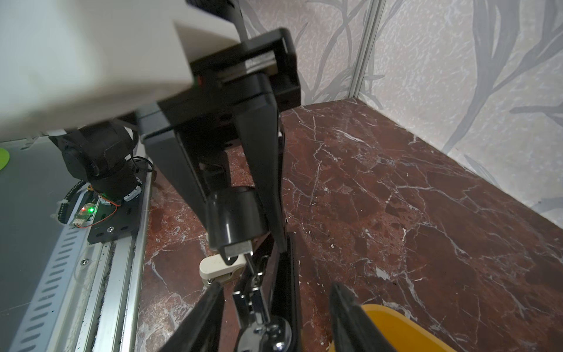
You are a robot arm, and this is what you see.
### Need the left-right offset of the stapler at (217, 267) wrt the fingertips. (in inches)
2.8 in to the left

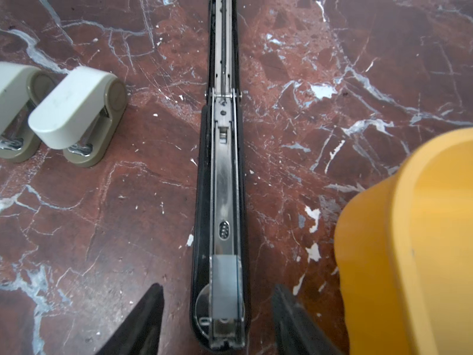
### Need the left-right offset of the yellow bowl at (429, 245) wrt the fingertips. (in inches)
5.6 in to the right

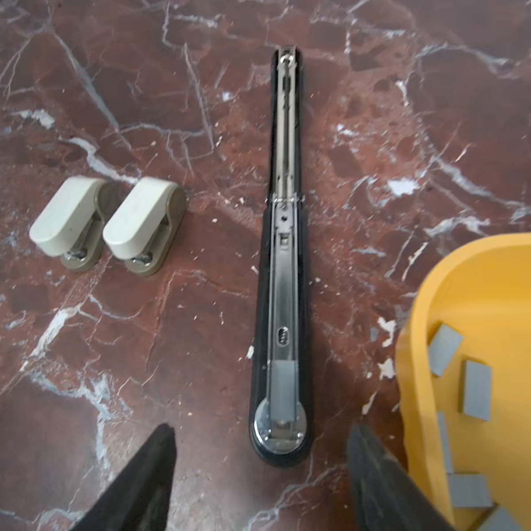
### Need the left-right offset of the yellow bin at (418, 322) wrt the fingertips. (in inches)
2.6 in to the right

